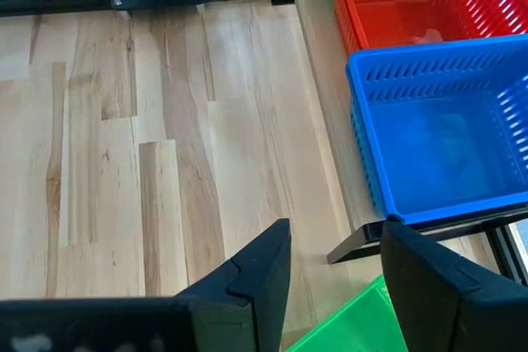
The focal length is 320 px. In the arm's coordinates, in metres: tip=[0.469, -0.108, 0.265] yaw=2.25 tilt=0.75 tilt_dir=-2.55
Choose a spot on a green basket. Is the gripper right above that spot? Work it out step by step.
Green basket: pixel (359, 329)
Going straight down, the gripper lands at: (299, 282)
Error right in the image ≈ 0.068 m
Error up in the image ≈ -0.048 m
Image right, in the arm's axes = (cos(yaw), sin(yaw)) = (cos(2.25), sin(2.25)) = (-0.628, 0.778)
Image up, in the arm's axes = (-sin(yaw), cos(yaw)) = (-0.778, -0.628)
Move = error right × image right + error up × image up = 0.068 × (-0.628, 0.778) + (-0.048) × (-0.778, -0.628) = (-0.005, 0.083) m
New position = tip + move = (0.469, -0.108) + (-0.005, 0.083) = (0.464, -0.025) m
Length of the move = √((-0.005)² + 0.083²) = 0.083 m
Lined up (within 0.02 m)? 0.083 ≥ 0.02, so no
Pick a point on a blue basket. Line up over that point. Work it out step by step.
Blue basket: pixel (479, 140)
Going straight down, the gripper lands at: (299, 282)
Error right in the image ≈ 0.216 m
Error up in the image ≈ 0.166 m
Image right, in the arm's axes = (cos(yaw), sin(yaw)) = (cos(2.25), sin(2.25)) = (-0.628, 0.778)
Image up, in the arm's axes = (-sin(yaw), cos(yaw)) = (-0.778, -0.628)
Move = error right × image right + error up × image up = 0.216 × (-0.628, 0.778) + 0.166 × (-0.778, -0.628) = (-0.265, 0.064) m
New position = tip + move = (0.469, -0.108) + (-0.265, 0.064) = (0.204, -0.044) m
Length of the move = √((-0.265)² + 0.064²) = 0.273 m
Lined up before the move (within 0.02 m)? 0.273 ≥ 0.02, so no
